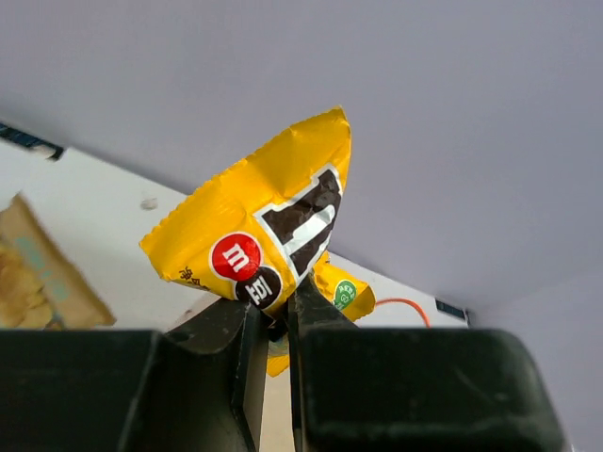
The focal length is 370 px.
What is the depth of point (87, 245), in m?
0.551
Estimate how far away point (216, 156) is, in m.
0.628
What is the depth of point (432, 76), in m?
0.487
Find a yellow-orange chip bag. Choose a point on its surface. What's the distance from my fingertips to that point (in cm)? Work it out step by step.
Where the fingertips would meet: pixel (281, 271), depth ≈ 14.9 cm
Yellow-orange chip bag: pixel (248, 235), depth ≈ 10.5 cm
Ahead = object depth - fingertip depth = 10.5 - 14.9 = -4.4 cm
Right of the fingertips ≈ -0.8 cm
Down from the fingertips ≈ -1.5 cm
Straight-line distance = √(ahead² + right² + down²) = √((-4.4)² + (-0.8)² + (-1.5)²) = 4.7 cm
